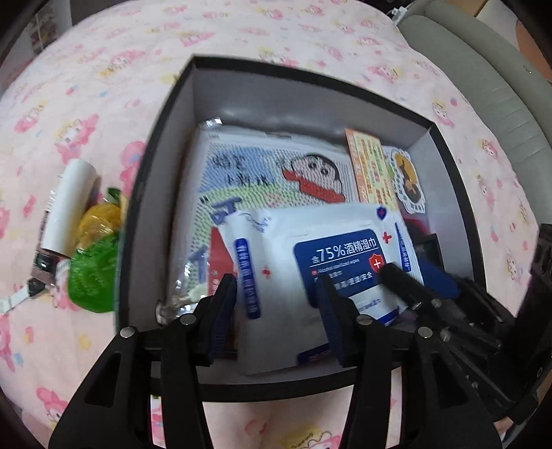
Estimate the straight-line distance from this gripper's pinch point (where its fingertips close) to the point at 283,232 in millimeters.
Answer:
32

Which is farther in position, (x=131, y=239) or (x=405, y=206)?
(x=405, y=206)

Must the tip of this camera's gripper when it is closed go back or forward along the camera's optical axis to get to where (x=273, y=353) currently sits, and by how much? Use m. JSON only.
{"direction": "back", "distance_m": 0.024}

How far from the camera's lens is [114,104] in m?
0.204

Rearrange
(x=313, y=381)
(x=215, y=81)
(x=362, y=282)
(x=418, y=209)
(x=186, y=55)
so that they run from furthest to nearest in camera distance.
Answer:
(x=186, y=55) > (x=418, y=209) > (x=215, y=81) > (x=362, y=282) > (x=313, y=381)

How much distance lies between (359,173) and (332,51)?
0.435 m

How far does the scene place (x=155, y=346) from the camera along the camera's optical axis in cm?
6.3

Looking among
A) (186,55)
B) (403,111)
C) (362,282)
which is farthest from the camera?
(186,55)

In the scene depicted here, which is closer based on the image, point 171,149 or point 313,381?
point 313,381

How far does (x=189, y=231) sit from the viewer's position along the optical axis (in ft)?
0.503

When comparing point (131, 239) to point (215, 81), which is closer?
point (131, 239)

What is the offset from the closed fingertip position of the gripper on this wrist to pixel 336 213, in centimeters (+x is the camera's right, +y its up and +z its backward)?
(4.8, 4.4, -2.6)

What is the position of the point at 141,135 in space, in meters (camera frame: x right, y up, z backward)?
(-0.156, 0.105, -0.197)

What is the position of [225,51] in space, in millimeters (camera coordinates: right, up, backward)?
(-92, 324, -290)

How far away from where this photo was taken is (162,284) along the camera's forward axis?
0.132 metres

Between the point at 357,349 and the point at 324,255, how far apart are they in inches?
3.09

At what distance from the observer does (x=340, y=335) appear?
0.072 metres

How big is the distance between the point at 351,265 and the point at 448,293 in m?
0.093

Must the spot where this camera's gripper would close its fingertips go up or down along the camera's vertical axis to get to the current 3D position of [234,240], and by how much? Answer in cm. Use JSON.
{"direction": "up", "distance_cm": 2.6}

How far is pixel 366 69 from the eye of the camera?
15.25 inches

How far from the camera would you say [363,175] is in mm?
207

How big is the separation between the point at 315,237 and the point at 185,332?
0.333 feet

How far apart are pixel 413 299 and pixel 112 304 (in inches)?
9.08

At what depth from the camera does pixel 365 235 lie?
0.501 feet

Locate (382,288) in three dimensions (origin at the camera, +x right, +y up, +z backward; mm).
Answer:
(80, -47, -139)

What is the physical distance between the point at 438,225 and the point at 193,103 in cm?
31.2

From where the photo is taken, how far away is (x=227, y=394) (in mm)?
69
